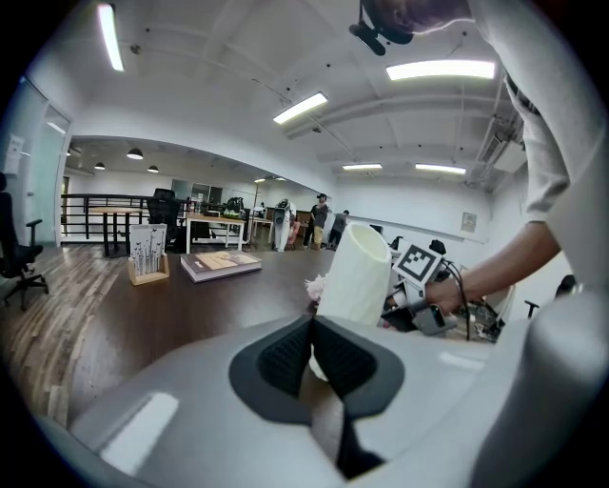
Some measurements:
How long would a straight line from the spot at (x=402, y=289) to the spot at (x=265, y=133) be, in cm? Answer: About 440.6 centimetres
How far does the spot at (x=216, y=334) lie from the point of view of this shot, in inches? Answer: About 7.5 inches
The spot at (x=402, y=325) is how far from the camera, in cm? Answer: About 23.4 centimetres
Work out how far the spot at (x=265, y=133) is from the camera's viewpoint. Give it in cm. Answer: About 317.8 centimetres
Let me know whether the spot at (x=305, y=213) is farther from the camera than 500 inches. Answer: No
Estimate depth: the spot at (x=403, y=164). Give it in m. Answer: About 3.571 metres
